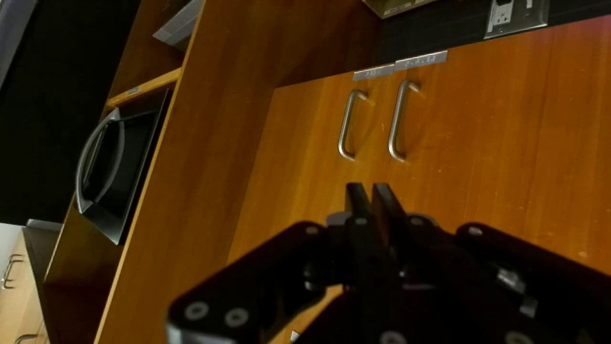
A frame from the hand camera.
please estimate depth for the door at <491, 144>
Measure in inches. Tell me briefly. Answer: It's roughly 14.5 in from the lens.
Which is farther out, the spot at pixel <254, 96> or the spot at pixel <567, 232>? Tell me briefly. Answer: Looks like the spot at pixel <254, 96>.
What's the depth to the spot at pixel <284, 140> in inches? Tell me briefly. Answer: Around 25.7 in.
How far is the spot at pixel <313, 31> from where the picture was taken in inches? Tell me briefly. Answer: The camera is 32.3 in from the spot at pixel <313, 31>.
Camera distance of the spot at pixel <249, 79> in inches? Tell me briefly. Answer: The depth is 27.4 in.
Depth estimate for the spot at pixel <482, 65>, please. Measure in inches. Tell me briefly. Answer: Estimated at 16.1 in.
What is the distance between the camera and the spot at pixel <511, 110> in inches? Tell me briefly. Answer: The spot at pixel <511, 110> sits about 14.4 in away.
